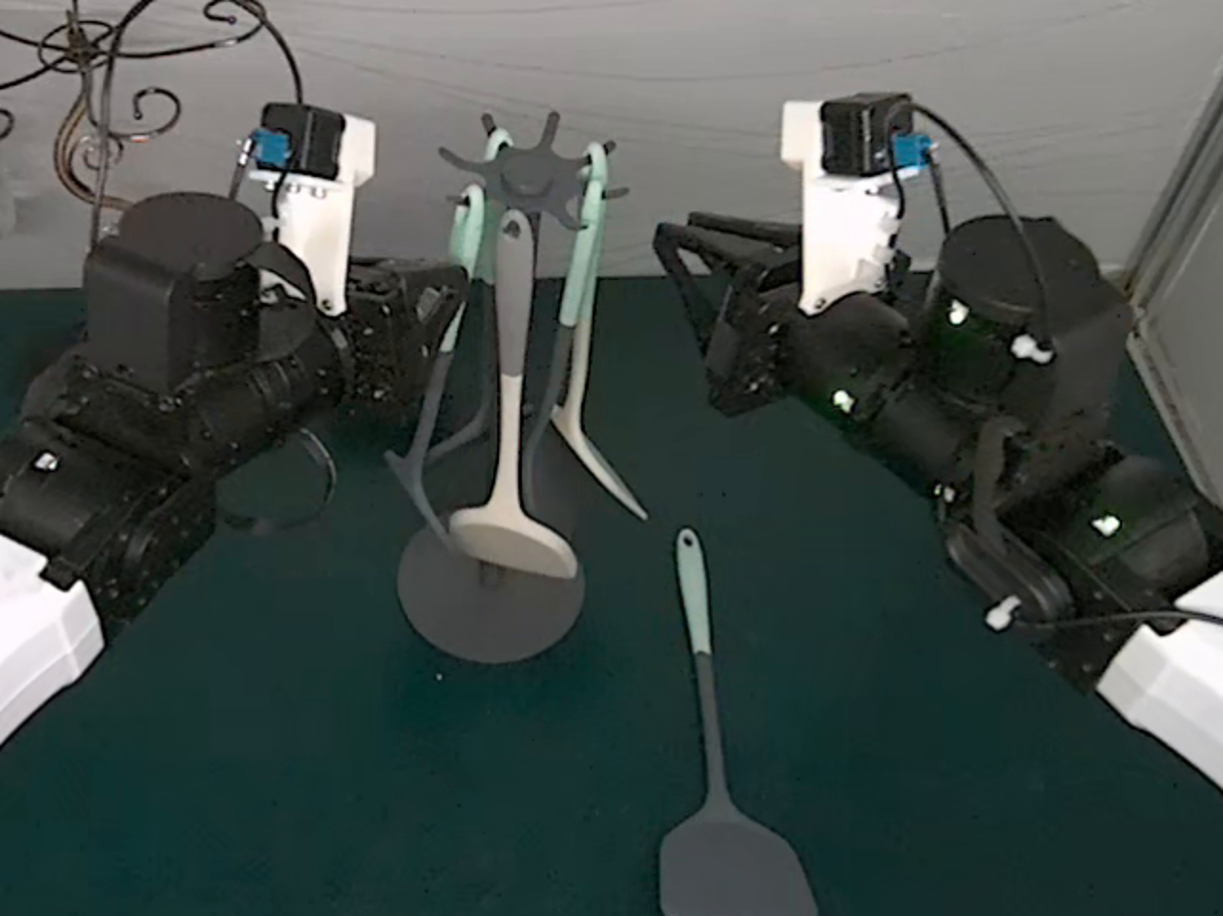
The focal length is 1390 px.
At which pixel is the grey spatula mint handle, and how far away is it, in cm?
(724, 871), 88.6 cm
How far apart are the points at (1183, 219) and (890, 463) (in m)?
0.768
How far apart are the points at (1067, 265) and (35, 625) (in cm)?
39.8
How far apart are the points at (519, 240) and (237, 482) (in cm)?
20.8
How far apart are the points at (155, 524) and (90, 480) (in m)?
0.031
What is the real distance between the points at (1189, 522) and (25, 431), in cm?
45.3
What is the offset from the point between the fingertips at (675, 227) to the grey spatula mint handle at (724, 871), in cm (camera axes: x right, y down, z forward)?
6.5, 38.3, 19.3
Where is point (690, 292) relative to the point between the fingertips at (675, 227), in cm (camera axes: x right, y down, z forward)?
0.3, 3.4, -2.3
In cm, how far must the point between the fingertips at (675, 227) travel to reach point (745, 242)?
6.3
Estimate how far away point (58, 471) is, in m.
0.537
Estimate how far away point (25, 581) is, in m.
0.504
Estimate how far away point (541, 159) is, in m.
0.745
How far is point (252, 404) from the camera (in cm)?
60.5
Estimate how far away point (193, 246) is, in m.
0.537
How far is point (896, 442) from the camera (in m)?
0.579
